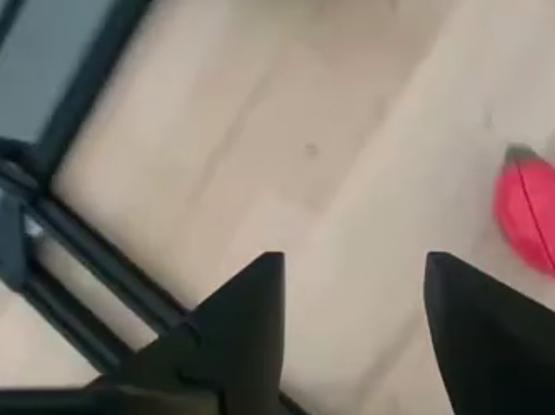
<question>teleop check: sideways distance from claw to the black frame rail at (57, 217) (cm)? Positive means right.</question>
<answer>-20.6</answer>
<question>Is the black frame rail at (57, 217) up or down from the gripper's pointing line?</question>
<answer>down</answer>
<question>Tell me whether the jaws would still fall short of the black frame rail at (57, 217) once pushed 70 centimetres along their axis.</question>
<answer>no</answer>
